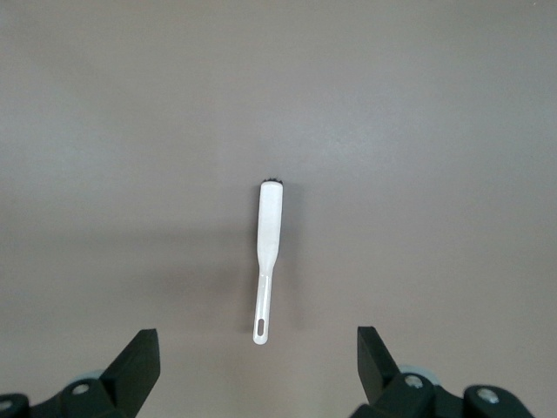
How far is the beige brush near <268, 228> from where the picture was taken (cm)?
Approx. 58.2cm

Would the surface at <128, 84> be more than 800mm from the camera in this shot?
Nope

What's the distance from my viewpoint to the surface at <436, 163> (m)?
Approx. 0.618m

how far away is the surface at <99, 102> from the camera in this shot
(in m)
Approx. 0.612m

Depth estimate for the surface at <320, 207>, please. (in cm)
Approx. 62.7cm

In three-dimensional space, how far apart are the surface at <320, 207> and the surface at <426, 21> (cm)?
Approx. 38.2cm

